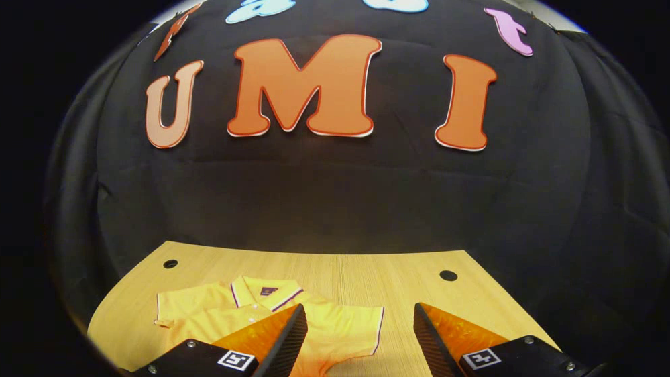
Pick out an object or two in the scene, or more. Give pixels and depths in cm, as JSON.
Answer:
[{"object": "pale wooden bench", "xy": [396, 282], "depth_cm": 44.9}]

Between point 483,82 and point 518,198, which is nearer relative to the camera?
point 483,82

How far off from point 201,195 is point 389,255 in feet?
1.95

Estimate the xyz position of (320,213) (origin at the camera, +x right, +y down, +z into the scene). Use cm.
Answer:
(-3.7, 7.4, 56.0)

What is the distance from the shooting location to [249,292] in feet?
1.29

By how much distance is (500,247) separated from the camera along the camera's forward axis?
0.55m

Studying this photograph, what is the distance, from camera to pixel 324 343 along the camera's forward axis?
0.27 metres

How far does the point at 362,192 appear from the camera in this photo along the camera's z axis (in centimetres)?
53.2

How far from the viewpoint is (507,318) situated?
9.99 inches

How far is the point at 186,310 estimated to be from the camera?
1.000ft

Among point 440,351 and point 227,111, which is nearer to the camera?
point 440,351

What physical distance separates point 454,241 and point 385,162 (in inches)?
14.15

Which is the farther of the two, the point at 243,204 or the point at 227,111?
the point at 243,204

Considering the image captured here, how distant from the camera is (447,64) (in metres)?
0.40

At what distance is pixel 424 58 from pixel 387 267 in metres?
0.62

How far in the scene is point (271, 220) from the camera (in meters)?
0.57

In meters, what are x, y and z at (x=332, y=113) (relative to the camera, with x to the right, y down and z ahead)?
(-0.009, -0.196, 0.467)

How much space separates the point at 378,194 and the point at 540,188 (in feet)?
1.89
